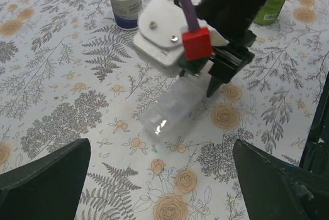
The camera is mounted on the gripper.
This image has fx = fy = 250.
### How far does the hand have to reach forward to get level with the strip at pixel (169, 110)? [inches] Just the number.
5

